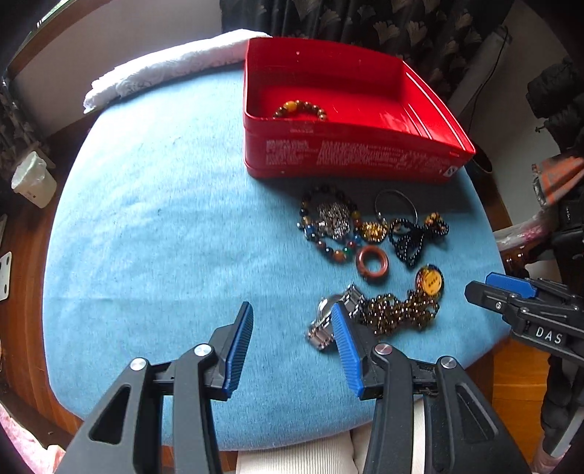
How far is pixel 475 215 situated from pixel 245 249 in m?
0.290

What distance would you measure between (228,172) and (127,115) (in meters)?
0.220

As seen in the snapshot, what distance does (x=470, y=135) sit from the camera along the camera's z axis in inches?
33.27

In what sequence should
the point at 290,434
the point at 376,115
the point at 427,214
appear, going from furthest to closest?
the point at 376,115, the point at 427,214, the point at 290,434

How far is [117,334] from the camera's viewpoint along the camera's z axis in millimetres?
131

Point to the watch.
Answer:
(326, 320)

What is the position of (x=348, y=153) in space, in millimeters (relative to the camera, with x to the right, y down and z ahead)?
(48, -72, 181)

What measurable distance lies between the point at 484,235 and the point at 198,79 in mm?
474

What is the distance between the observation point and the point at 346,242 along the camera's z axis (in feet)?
0.612

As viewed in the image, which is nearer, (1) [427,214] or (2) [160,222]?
(2) [160,222]

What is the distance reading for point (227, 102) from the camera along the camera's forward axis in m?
0.247

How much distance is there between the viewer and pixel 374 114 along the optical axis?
273mm

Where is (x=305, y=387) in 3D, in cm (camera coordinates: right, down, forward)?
(1.0, 10.8, 13.6)

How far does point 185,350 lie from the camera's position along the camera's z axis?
137mm

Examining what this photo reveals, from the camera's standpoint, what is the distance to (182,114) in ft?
0.762

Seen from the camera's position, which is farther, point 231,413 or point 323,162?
point 323,162

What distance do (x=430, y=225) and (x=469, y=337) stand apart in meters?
0.125

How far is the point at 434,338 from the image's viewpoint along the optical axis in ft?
0.520
